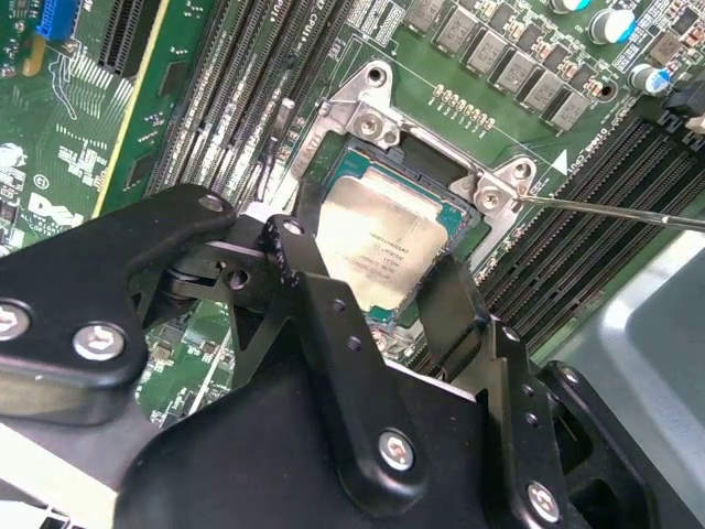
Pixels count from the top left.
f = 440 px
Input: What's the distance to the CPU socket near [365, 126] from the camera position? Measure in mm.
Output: 133mm
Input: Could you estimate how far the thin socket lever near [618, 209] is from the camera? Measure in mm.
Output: 107mm
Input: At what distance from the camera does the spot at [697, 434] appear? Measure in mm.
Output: 123mm
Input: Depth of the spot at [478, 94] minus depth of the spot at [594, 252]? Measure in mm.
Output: -23mm
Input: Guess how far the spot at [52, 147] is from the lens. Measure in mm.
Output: 145mm
